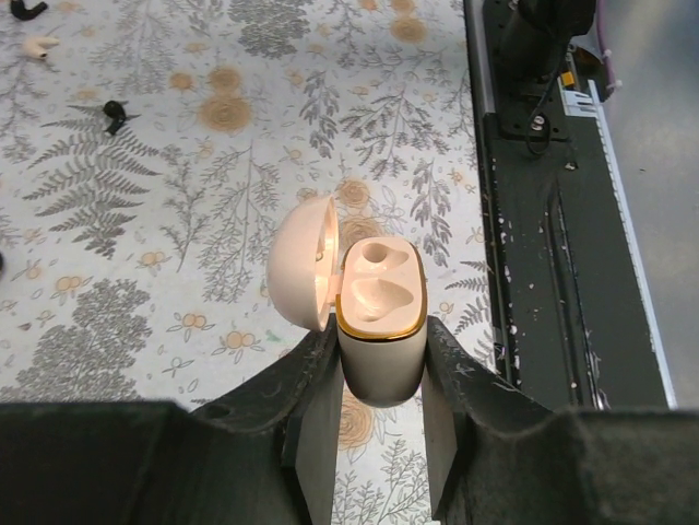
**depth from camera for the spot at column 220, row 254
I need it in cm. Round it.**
38 centimeters

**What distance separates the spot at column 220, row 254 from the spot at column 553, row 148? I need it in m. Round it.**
0.32 meters

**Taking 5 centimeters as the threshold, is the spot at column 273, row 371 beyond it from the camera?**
yes

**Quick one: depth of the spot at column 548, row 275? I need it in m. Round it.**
0.39 meters

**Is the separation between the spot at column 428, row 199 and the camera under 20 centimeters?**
no

